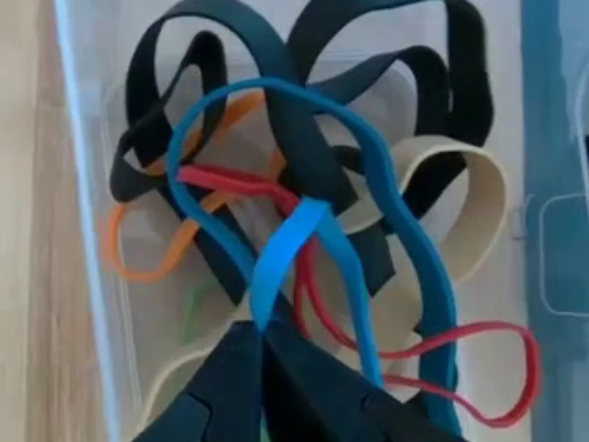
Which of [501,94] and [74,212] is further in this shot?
[501,94]

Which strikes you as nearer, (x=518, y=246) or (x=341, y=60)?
(x=341, y=60)

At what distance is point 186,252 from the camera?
0.167 meters

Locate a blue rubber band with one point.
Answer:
[309, 212]

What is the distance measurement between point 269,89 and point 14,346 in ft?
0.340

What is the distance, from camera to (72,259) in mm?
156

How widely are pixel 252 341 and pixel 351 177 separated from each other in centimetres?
7.5

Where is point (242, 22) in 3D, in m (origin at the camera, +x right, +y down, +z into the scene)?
(-0.014, -0.052, 0.144)

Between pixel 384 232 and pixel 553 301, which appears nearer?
pixel 384 232

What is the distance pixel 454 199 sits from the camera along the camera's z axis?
0.659 feet

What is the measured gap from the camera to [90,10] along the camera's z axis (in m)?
0.166

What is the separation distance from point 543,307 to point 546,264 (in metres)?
0.016

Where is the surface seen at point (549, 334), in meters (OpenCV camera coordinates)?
(0.094, 0.043, 0.217)

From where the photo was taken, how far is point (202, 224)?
149 millimetres

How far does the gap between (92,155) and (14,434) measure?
3.42 inches

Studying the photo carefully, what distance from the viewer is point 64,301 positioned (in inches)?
6.06

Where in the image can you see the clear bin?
[84,189]

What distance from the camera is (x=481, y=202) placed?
0.612 feet

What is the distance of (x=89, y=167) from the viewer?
0.528ft
